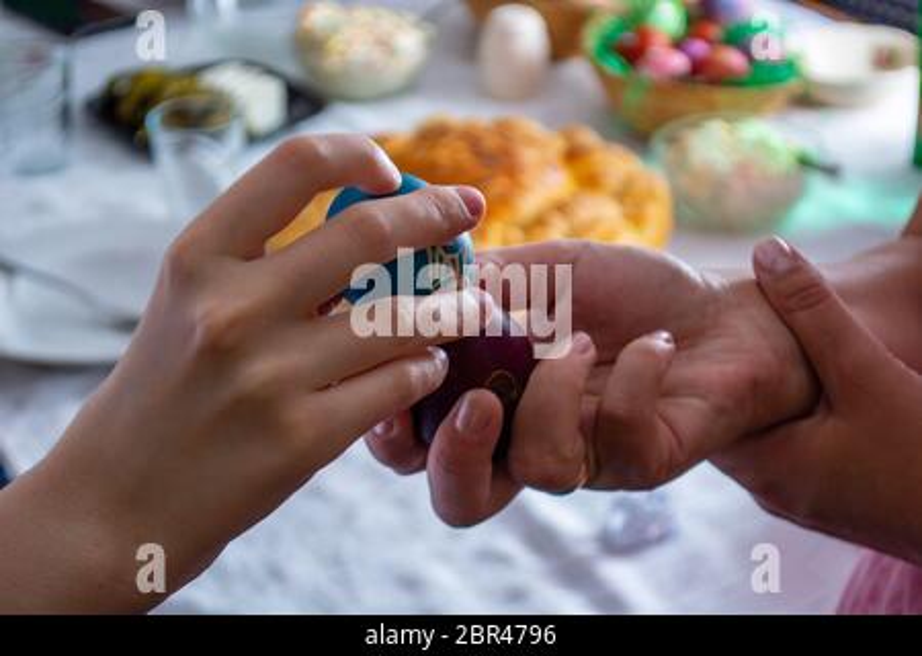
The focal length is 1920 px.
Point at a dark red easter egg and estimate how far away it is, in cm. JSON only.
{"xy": [480, 374], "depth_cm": 58.6}
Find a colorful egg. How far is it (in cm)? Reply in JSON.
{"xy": [412, 263], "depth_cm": 55.8}
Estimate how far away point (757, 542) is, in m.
0.690
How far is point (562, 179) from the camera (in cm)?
84.9
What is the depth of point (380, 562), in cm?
68.0
